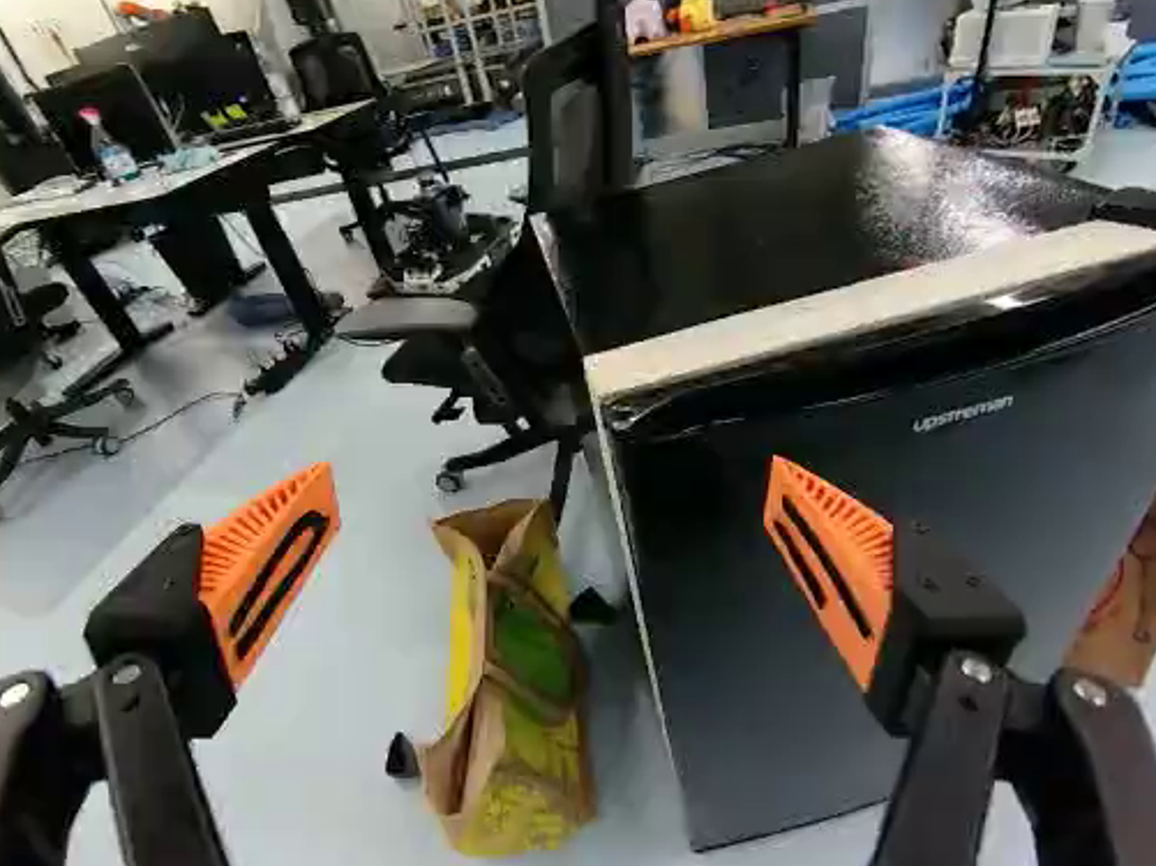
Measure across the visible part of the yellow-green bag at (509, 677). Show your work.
Physical span ≈ 23.4 cm
Edges: (448, 682), (584, 673)
Apparent span = √((584 - 448)² + (682 - 673)²) = 136 px
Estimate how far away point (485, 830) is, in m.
0.728
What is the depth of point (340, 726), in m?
0.977
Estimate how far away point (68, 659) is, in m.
1.218
